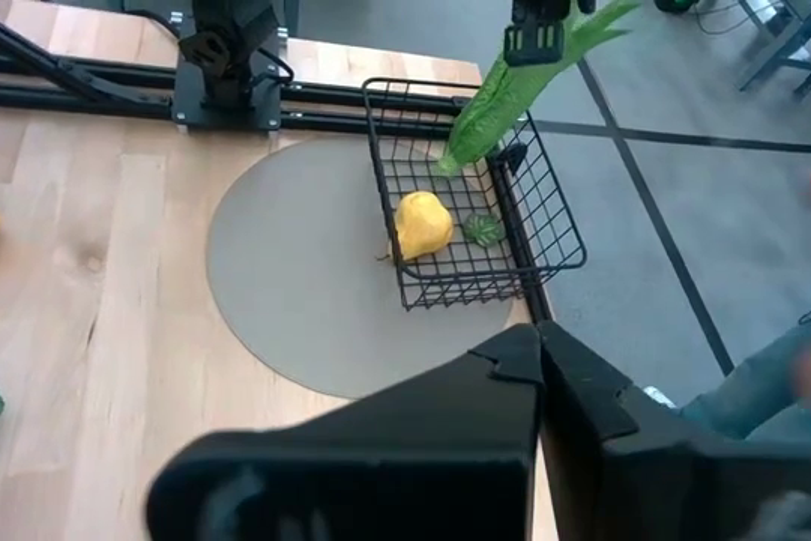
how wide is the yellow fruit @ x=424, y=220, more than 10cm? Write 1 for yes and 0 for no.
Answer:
0
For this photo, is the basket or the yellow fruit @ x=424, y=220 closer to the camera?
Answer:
The yellow fruit
